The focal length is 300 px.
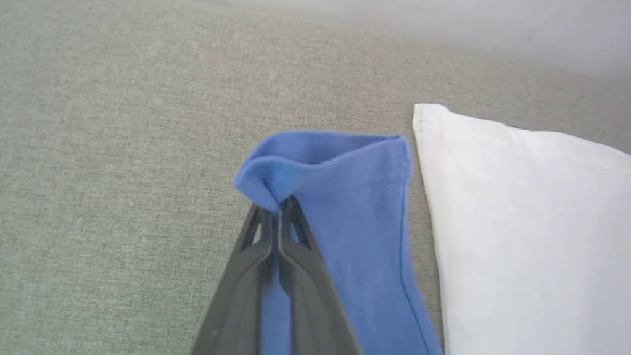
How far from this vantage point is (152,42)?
0.665 ft

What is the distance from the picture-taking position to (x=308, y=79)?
221mm

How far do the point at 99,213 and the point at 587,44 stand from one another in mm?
492

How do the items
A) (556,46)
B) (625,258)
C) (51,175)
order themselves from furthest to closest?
(556,46)
(625,258)
(51,175)

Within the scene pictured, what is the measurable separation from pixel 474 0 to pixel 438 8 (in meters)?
0.03

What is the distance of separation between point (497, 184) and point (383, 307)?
0.12m

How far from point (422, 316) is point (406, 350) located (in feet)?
0.06

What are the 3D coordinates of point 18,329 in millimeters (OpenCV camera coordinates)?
(-137, 72, 129)

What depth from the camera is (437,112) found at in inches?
9.04

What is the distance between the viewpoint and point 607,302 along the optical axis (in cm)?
20.6

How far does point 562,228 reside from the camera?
8.60 inches

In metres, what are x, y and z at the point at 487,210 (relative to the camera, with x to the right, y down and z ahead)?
(0.110, 0.021, 0.209)

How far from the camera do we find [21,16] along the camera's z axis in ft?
0.62

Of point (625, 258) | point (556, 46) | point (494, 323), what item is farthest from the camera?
point (556, 46)

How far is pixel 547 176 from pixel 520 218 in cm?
4.8

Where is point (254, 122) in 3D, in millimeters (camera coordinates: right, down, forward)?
(-40, -35, 194)

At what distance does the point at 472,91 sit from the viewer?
260mm

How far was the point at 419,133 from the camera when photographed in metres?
0.22

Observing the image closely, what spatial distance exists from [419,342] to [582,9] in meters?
0.36

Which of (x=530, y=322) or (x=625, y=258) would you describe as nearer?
(x=530, y=322)

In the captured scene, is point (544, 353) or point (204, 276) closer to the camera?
point (204, 276)

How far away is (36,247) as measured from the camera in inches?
5.54
